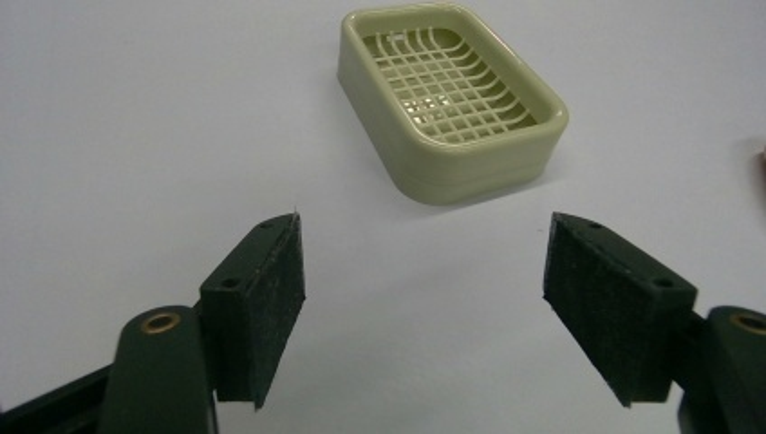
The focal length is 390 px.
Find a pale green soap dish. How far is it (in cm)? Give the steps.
Position in the image: (452, 100)
Edge pixels: (369, 135), (515, 56)
Apparent span = sqrt((515 - 369)**2 + (135 - 56)**2) = 166 px
Actual span ~ 9.2 cm
Distance from the camera = focal length * actual span / apparent span = 390 * 9.2 / 166 = 21.6 cm
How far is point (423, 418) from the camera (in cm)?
13.2
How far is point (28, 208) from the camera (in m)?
0.17
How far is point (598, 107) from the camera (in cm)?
24.6
